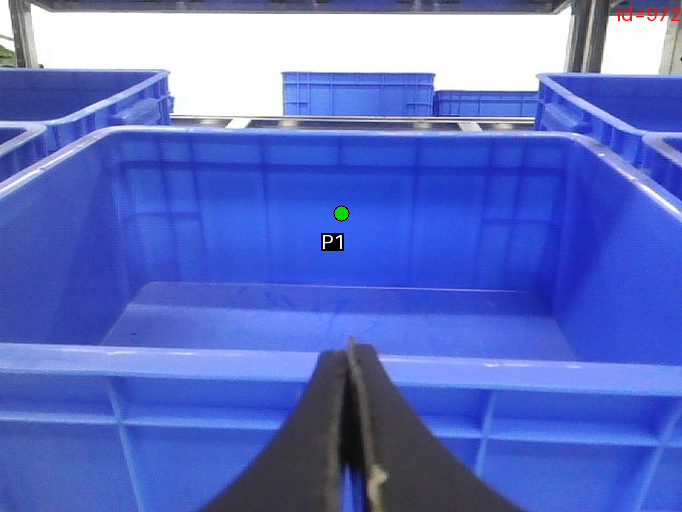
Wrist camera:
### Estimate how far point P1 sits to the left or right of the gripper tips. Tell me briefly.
Approximately 0.2 cm left.

